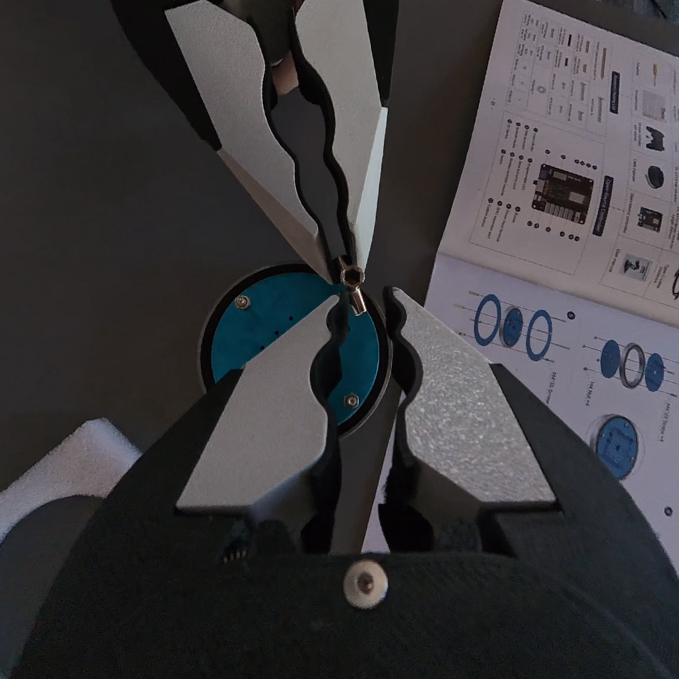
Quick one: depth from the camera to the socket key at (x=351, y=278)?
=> approx. 6.0 inches
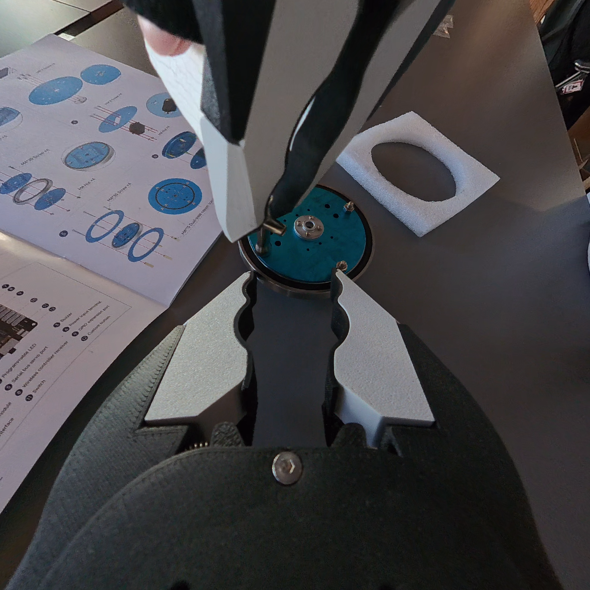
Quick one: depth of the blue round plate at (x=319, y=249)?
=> approx. 6.4 inches
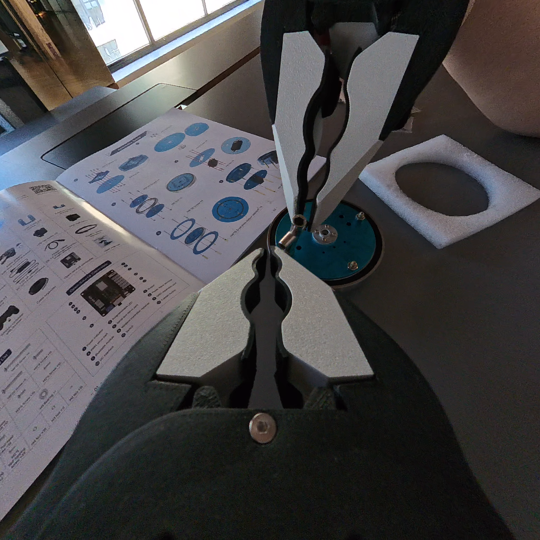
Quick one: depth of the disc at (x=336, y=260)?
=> approx. 6.9 inches
